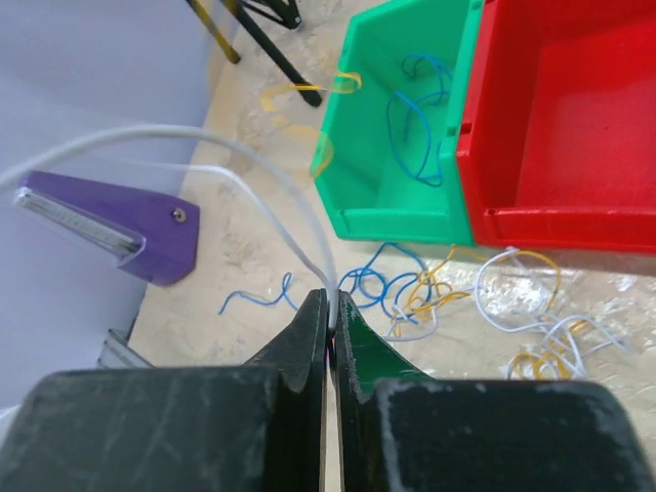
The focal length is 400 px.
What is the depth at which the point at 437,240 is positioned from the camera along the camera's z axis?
0.279 m

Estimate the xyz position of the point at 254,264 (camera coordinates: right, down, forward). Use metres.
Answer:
(-0.092, 0.014, 0.458)

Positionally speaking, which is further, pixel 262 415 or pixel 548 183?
pixel 548 183

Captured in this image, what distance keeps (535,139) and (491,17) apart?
0.289ft

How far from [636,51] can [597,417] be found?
316 millimetres

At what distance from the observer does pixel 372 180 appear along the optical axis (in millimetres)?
355

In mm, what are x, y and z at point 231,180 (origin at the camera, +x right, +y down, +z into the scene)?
(-142, -96, 545)

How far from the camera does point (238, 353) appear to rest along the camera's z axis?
1.422 feet

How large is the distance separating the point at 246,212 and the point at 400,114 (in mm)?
227

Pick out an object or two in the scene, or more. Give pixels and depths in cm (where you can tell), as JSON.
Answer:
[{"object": "blue wire", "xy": [418, 113]}, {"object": "green bin", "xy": [359, 200], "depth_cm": 34.4}, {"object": "white wire", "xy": [164, 130]}, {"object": "table", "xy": [267, 256], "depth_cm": 44.8}, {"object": "red bin", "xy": [574, 215], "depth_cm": 21.4}]

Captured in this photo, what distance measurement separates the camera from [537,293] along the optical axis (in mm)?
257

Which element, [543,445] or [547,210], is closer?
[543,445]

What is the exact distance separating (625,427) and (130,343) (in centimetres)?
67.3

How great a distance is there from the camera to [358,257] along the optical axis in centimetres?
36.2

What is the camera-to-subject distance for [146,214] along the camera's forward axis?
515 mm

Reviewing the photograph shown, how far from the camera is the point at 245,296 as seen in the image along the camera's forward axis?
0.452 meters

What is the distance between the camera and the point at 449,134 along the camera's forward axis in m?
0.239

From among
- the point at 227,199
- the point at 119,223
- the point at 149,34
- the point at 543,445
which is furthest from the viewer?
the point at 149,34
